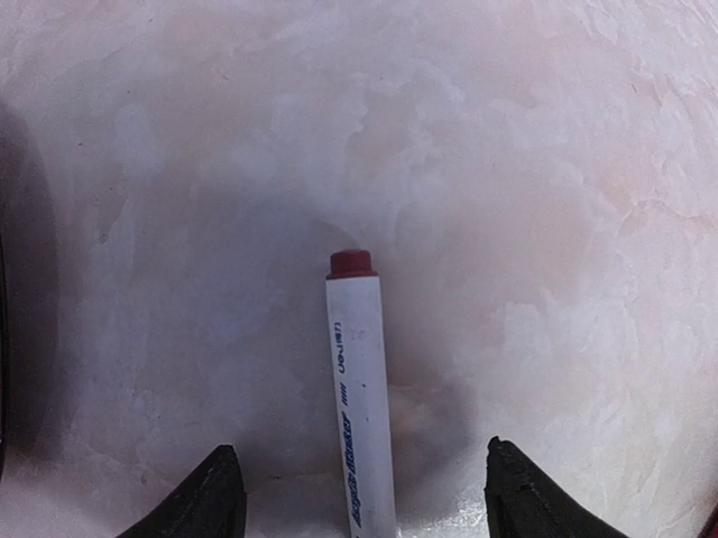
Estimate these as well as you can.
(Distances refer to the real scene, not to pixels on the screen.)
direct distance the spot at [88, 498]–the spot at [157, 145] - 11.1 centimeters
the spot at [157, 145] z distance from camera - 9.9 centimeters
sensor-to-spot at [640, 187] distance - 11.5 centimeters
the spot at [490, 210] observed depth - 10.8 centimeters
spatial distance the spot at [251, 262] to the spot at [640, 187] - 13.2 centimeters
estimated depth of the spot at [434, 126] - 10.8 centimeters
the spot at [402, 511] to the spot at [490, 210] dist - 9.1 centimeters
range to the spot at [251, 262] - 10.0 centimeters
